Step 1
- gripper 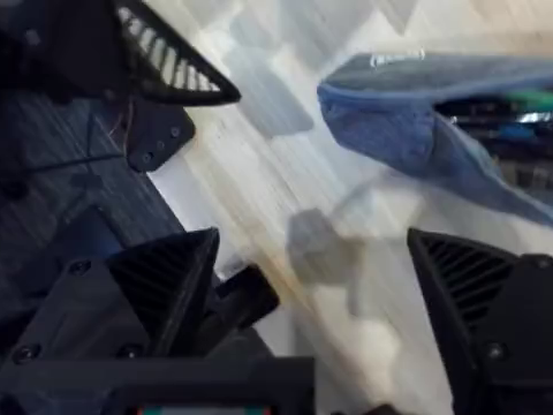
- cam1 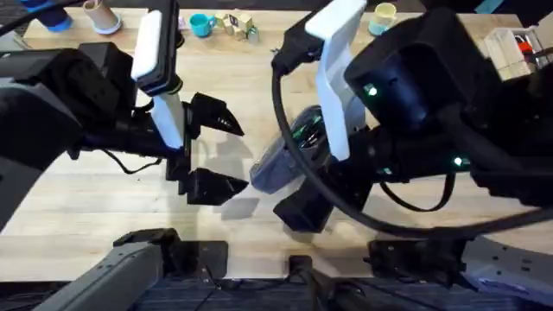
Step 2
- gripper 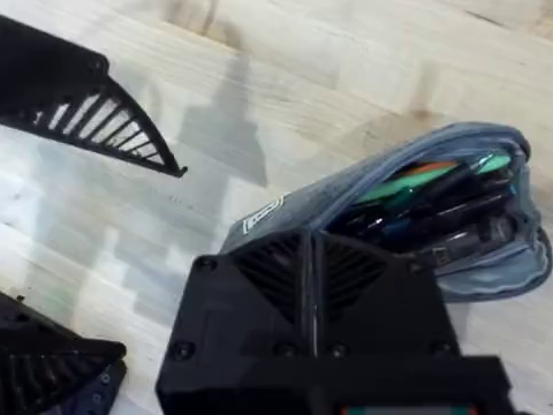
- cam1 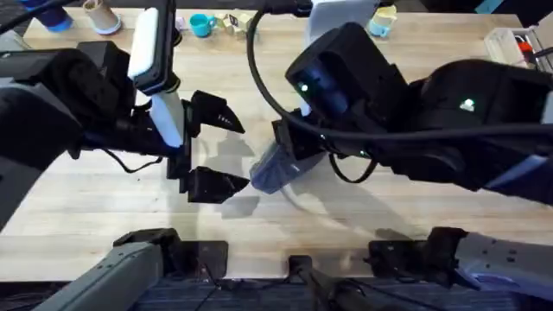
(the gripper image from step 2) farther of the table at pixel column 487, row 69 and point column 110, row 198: Point column 110, row 198.
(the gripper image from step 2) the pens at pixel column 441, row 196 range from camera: 27.4cm.
